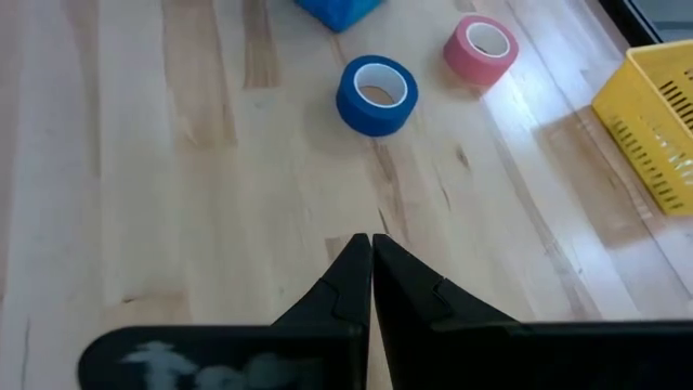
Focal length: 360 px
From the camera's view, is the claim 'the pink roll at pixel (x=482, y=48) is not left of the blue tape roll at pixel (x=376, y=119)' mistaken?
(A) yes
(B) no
(B)

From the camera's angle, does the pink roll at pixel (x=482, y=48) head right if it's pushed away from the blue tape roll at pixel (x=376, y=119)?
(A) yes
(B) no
(A)

